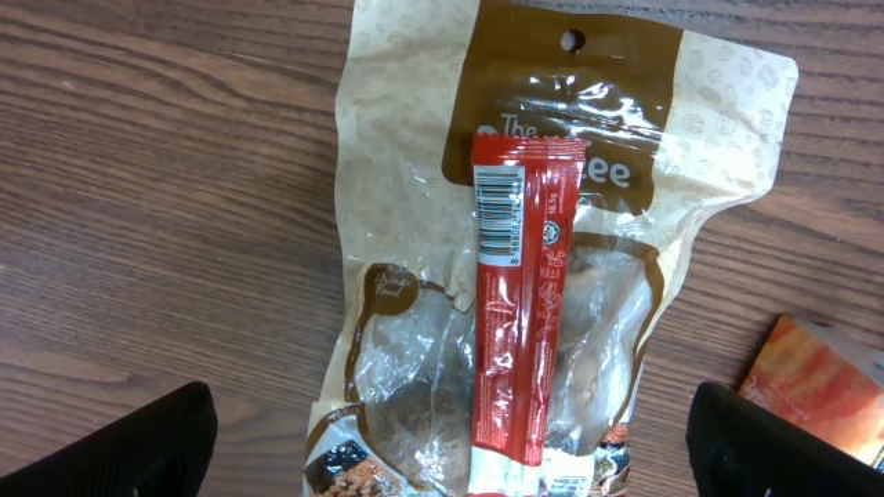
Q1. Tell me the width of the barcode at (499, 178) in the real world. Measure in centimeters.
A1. 1.4 cm

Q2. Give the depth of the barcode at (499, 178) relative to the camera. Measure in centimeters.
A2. 13.8 cm

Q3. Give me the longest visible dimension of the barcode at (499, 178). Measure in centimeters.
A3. 3.2 cm

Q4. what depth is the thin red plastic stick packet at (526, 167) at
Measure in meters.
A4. 0.137 m

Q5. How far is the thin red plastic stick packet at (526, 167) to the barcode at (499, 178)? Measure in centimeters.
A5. 0.9 cm

